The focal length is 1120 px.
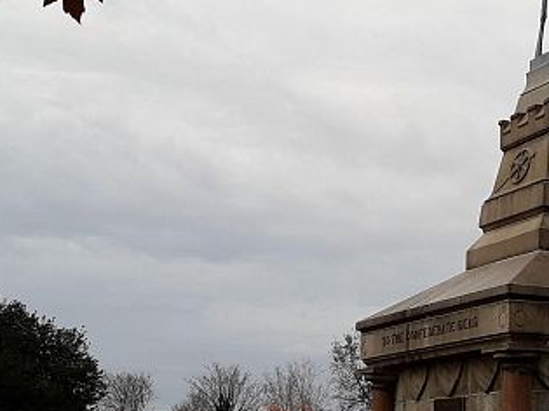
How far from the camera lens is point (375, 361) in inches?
509

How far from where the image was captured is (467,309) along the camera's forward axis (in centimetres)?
1091

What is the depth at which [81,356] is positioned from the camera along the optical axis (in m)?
56.9

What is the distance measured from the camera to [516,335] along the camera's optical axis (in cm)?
1011

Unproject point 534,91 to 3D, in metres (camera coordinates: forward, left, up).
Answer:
(13.26, -3.10, 1.38)

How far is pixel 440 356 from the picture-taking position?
37.8 feet

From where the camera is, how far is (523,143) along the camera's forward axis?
42.6 feet

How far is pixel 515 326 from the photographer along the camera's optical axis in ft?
33.2

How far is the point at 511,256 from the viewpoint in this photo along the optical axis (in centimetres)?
1209

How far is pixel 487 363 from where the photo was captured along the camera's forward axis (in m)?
10.8

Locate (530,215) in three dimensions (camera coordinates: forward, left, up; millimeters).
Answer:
(12221, -2828, -99)

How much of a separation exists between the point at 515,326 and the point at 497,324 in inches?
8.3

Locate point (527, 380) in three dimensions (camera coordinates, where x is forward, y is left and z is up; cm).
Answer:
(1017, -233, -163)
